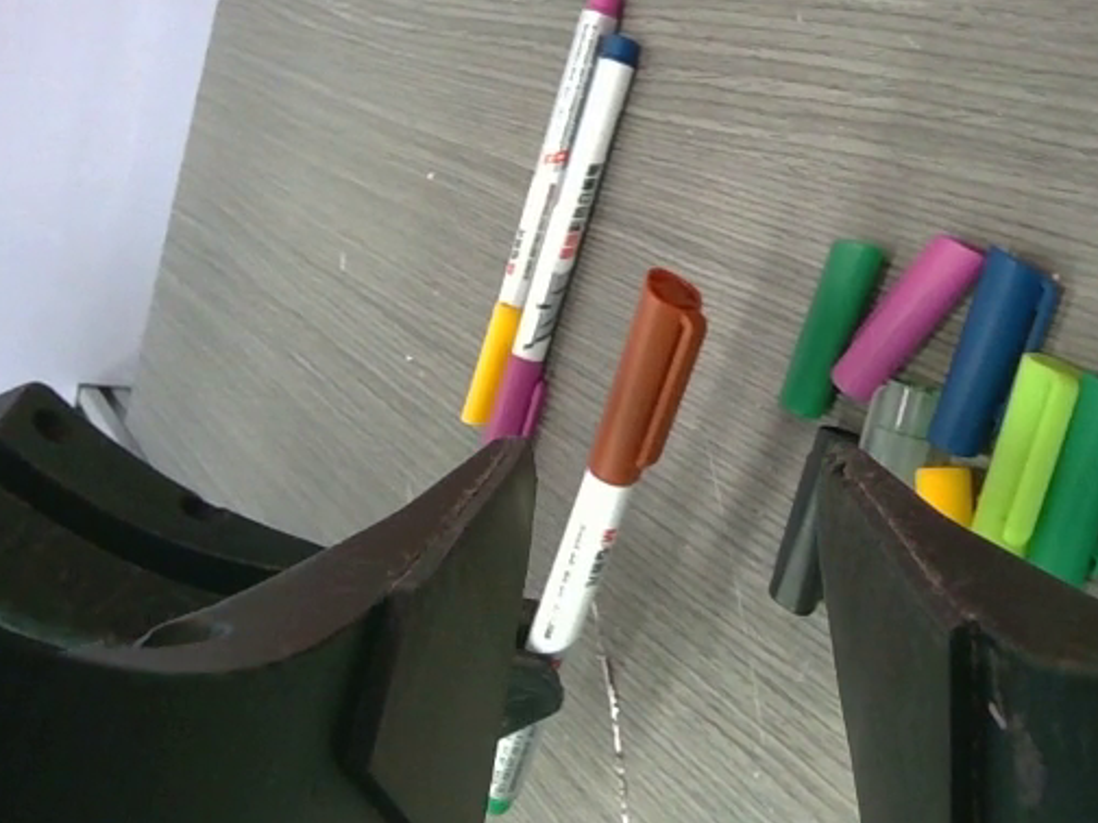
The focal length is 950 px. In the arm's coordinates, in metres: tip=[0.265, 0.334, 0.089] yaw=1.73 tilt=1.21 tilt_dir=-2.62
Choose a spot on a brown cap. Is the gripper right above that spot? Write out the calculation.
Brown cap: pixel (652, 375)
Spot straight below the gripper: (912, 479)
Error right in the picture ≈ -0.015 m
Error up in the picture ≈ 0.017 m
Picture right, in the arm's axes = (cos(yaw), sin(yaw)) = (cos(1.73), sin(1.73)) = (-0.159, 0.987)
Picture up, in the arm's axes = (-sin(yaw), cos(yaw)) = (-0.987, -0.159)
Move = error right * picture right + error up * picture up = -0.015 * (-0.159, 0.987) + 0.017 * (-0.987, -0.159) = (-0.014, -0.018) m
Goal = tip + move = (0.265, 0.334) + (-0.014, -0.018) = (0.251, 0.316) m
Distance to move = sqrt((-0.014)^2 + (-0.018)^2) = 0.023 m
Lined up (within 0.02 m)? 0.023 >= 0.02, so no
